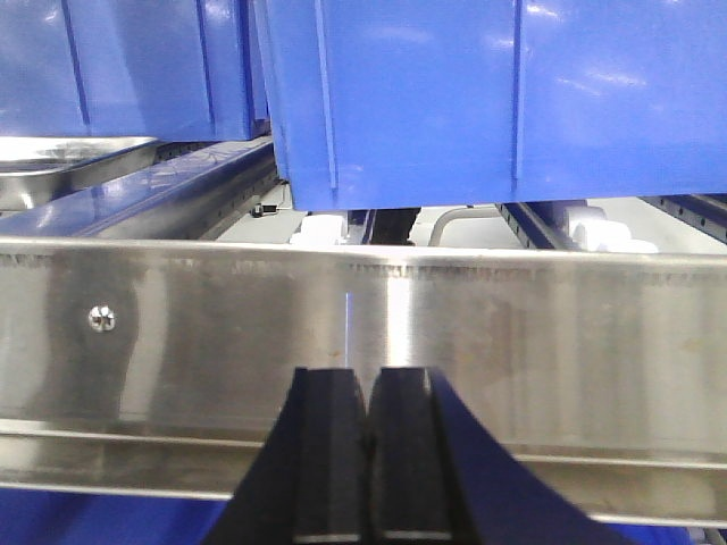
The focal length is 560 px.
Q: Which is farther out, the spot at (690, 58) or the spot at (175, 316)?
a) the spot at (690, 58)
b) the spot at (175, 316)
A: a)
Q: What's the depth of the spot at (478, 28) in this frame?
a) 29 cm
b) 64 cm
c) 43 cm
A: a)
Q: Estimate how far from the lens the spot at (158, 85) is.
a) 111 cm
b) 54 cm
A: b)
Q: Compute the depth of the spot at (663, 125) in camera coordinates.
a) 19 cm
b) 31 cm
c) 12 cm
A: b)
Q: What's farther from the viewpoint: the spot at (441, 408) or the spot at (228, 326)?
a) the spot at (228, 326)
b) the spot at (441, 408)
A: a)
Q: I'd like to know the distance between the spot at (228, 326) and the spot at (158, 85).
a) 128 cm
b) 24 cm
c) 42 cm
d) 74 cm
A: c)
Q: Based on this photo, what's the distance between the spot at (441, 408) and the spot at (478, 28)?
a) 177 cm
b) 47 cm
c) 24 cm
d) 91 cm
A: c)
